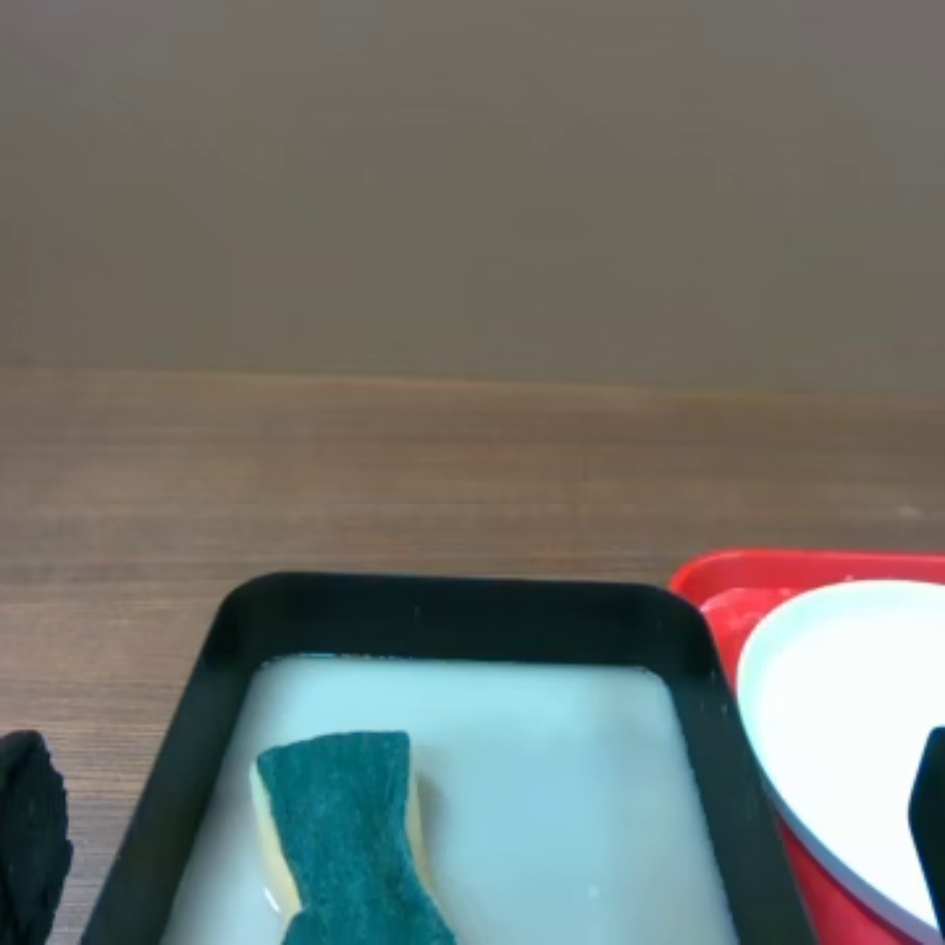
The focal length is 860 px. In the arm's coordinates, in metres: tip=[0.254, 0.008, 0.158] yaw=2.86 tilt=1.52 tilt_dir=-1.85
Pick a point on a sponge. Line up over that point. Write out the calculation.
Sponge: at (334, 783)
Spot straight below the gripper: below the image
Offset right in the image: about -0.041 m
Offset up in the image: about 0.117 m
Image right, in the arm's axes = (cos(yaw), sin(yaw)) = (cos(2.86), sin(2.86)) = (-0.961, 0.278)
Image up, in the arm's axes = (-sin(yaw), cos(yaw)) = (-0.278, -0.961)
Move = offset right * image right + offset up * image up = -0.041 * (-0.961, 0.278) + 0.117 * (-0.278, -0.961) = (0.007, -0.124) m
New position = tip + move = (0.254, 0.008) + (0.007, -0.124) = (0.261, -0.116) m
Length of the move = sqrt(0.007^2 + (-0.124)^2) = 0.124 m
Lined up to begin with (within 0.02 m)? 0.124 >= 0.02, so no
